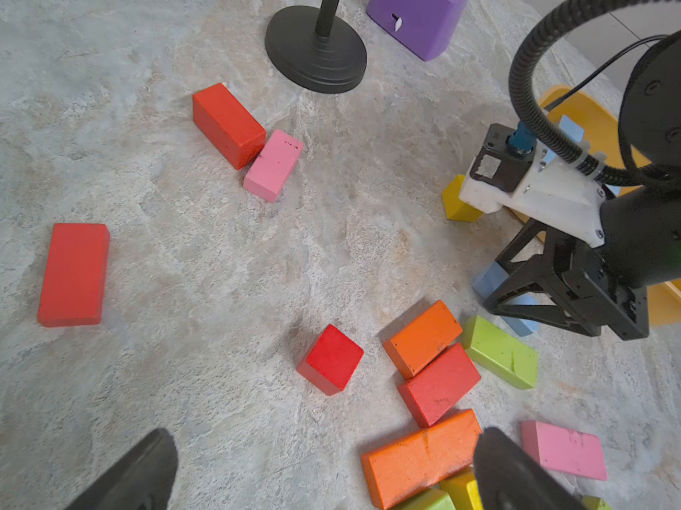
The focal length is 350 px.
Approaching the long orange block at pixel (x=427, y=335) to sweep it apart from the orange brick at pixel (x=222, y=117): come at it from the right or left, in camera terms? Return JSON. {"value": "left"}
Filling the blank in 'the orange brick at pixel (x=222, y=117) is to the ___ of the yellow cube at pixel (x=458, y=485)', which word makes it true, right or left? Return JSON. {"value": "left"}
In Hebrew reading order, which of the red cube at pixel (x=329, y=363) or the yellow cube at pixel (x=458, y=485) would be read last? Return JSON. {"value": "the red cube"}
